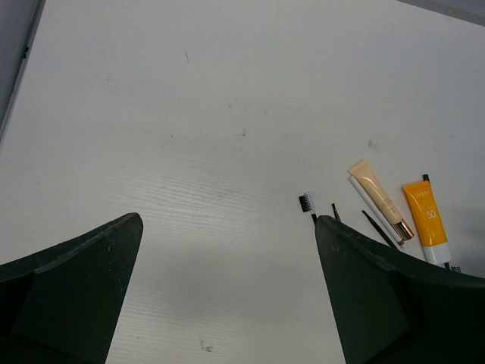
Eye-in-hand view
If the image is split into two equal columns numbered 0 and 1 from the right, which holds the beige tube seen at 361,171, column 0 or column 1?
column 0

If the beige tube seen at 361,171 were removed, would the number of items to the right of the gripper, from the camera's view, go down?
yes

